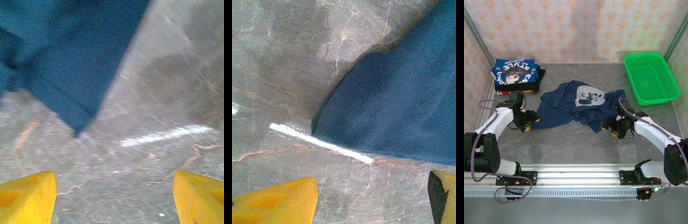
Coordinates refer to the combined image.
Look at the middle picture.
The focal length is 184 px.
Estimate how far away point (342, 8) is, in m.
0.105
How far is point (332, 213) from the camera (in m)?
0.172
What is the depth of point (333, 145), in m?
0.141
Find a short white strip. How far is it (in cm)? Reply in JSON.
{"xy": [321, 142], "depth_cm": 13.7}
